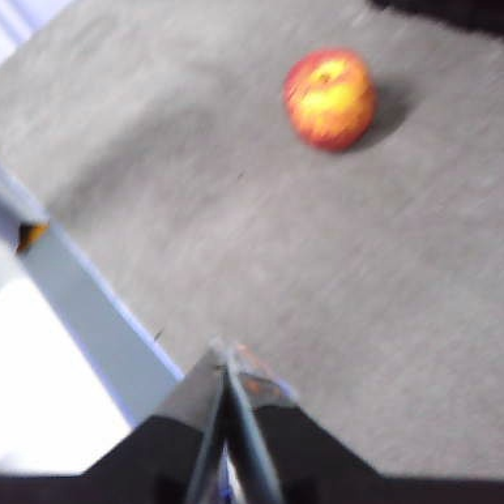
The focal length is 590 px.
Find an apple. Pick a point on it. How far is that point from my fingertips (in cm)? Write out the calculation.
Where the fingertips would meet: pixel (226, 361), depth ~ 13.4 cm
Apple: pixel (332, 98), depth ~ 43.8 cm
Ahead = object depth - fingertip depth = 43.8 - 13.4 = 30.4 cm
Right of the fingertips ~ 7.8 cm
Down from the fingertips ~ -13.7 cm
Straight-line distance = sqrt(ahead**2 + right**2 + down**2) = sqrt(30.4**2 + 7.8**2 + (-13.7)**2) = 34.2 cm
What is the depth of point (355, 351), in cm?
38.6
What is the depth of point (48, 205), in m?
0.603
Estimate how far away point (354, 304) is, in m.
0.405
